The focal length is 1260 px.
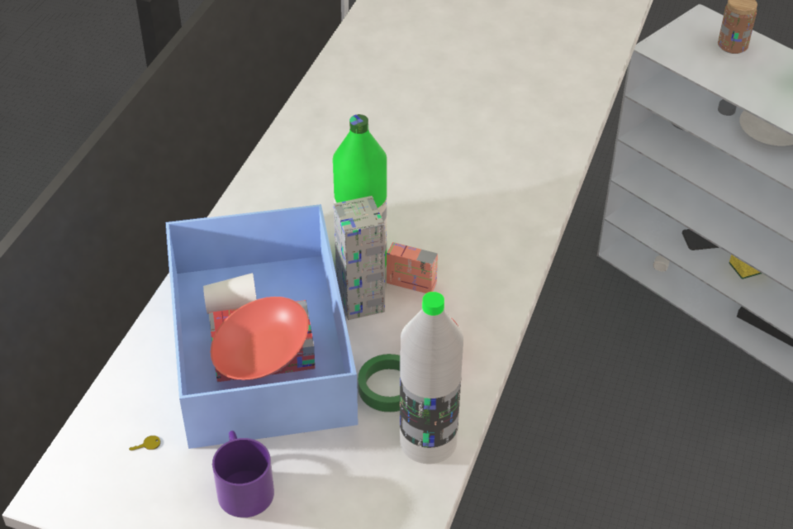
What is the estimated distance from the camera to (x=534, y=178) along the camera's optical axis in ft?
7.71

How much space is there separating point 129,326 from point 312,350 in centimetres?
66.2

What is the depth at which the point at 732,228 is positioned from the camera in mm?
3141

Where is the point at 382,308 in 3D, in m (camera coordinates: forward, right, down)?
(2.097, -0.023, 0.074)

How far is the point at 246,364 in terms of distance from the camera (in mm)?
1932

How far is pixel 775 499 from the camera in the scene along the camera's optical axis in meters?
2.90

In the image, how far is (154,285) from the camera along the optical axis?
8.414ft

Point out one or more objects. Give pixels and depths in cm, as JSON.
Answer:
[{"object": "mug", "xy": [243, 469], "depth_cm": 186.7}]

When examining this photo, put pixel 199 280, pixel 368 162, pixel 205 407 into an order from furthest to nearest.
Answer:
pixel 199 280, pixel 368 162, pixel 205 407

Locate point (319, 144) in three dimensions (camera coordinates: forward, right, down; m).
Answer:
(2.419, -0.149, -0.231)

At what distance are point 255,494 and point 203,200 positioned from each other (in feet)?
3.44

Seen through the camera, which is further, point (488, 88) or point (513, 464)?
point (513, 464)

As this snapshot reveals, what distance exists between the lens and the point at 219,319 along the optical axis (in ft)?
6.55

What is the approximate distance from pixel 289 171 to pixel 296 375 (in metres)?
0.50

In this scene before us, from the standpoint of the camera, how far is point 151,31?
3.56 meters

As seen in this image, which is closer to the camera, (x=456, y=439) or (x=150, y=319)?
(x=456, y=439)

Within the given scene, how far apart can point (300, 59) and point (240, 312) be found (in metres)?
1.22

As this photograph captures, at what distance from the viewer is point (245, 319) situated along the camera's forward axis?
1.98 metres
